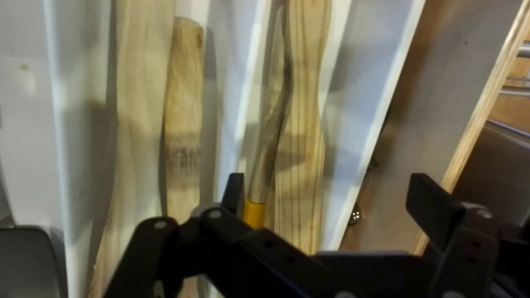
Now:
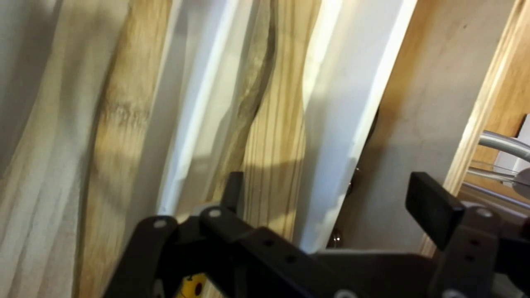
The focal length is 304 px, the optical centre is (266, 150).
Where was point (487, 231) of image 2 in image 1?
on the gripper
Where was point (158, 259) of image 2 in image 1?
on the gripper
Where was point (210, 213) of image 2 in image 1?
on the gripper
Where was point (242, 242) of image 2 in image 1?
on the gripper
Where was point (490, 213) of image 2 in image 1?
on the gripper
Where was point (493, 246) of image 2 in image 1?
on the gripper
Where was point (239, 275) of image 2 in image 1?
on the gripper
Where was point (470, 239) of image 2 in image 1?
on the gripper
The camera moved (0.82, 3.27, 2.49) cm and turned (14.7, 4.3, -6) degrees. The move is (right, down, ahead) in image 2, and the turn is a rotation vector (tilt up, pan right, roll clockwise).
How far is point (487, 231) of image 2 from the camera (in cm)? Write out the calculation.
Same point in image 1: it moves with the camera, so can't triangulate
Depth by eye ~ 10.1 cm
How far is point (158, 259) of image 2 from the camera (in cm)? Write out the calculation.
Same point in image 1: it moves with the camera, so can't triangulate
Depth by eye ~ 9.0 cm
